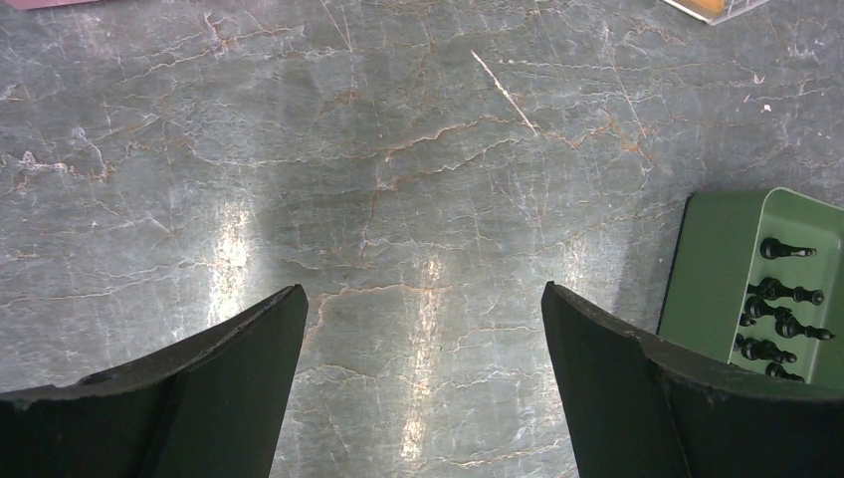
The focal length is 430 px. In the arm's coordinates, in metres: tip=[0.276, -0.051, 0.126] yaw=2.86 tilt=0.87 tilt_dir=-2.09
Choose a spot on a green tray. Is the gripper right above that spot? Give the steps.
Green tray: pixel (731, 219)
Spot straight below the gripper: (372, 262)
Gap right in the picture ≈ 0.239 m
Gap up in the picture ≈ 0.026 m
Picture right, in the arm's axes = (cos(yaw), sin(yaw)) = (cos(2.86), sin(2.86)) = (-0.961, 0.278)
Picture up, in the arm's axes = (-sin(yaw), cos(yaw)) = (-0.278, -0.961)
Move = gap right × picture right + gap up × picture up = 0.239 × (-0.961, 0.278) + 0.026 × (-0.278, -0.961) = (-0.237, 0.041) m
Target = tip + move = (0.276, -0.051) + (-0.237, 0.041) = (0.039, -0.010) m
Distance to move = √((-0.237)² + 0.041²) = 0.241 m
Lined up (within 0.02 m)? 0.241 ≥ 0.02, so no
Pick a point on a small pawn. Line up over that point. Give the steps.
Small pawn: pixel (789, 328)
Spot straight below the gripper: (372, 262)
Gap right in the picture ≈ 0.347 m
Gap up in the picture ≈ -0.064 m
Picture right, in the arm's axes = (cos(yaw), sin(yaw)) = (cos(2.86), sin(2.86)) = (-0.961, 0.278)
Picture up, in the arm's axes = (-sin(yaw), cos(yaw)) = (-0.278, -0.961)
Move = gap right × picture right + gap up × picture up = 0.347 × (-0.961, 0.278) + (-0.064) × (-0.278, -0.961) = (-0.316, 0.158) m
Target = tip + move = (0.276, -0.051) + (-0.316, 0.158) = (-0.040, 0.107) m
Distance to move = √((-0.316)² + 0.158²) = 0.353 m
Lined up already (within 0.02 m)? 0.353 ≥ 0.02, so no
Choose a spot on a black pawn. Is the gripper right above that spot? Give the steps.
Black pawn: pixel (774, 249)
Spot straight below the gripper: (372, 262)
Gap right in the picture ≈ 0.326 m
Gap up in the picture ≈ 0.003 m
Picture right, in the arm's axes = (cos(yaw), sin(yaw)) = (cos(2.86), sin(2.86)) = (-0.961, 0.278)
Picture up, in the arm's axes = (-sin(yaw), cos(yaw)) = (-0.278, -0.961)
Move = gap right × picture right + gap up × picture up = 0.326 × (-0.961, 0.278) + 0.003 × (-0.278, -0.961) = (-0.314, 0.088) m
Target = tip + move = (0.276, -0.051) + (-0.314, 0.088) = (-0.038, 0.037) m
Distance to move = √((-0.314)² + 0.088²) = 0.326 m
Lined up (within 0.02 m)? 0.326 ≥ 0.02, so no
